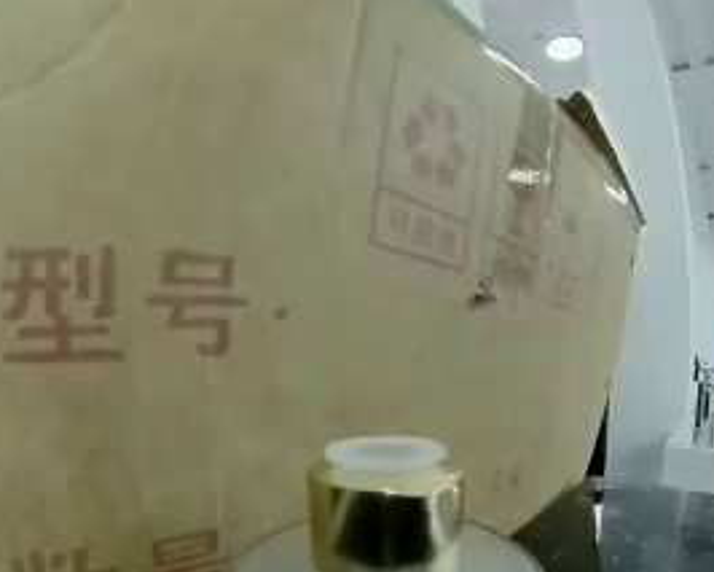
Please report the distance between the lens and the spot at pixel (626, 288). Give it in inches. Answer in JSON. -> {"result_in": 14.0}
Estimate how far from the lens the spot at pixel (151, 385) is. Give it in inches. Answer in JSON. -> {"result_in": 3.4}
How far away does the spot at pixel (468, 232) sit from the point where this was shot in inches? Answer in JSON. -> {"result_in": 6.3}
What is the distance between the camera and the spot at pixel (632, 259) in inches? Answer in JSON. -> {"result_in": 14.1}
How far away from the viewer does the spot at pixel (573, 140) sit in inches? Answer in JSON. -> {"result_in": 8.9}
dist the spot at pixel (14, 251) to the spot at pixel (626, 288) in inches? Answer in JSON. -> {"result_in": 17.0}
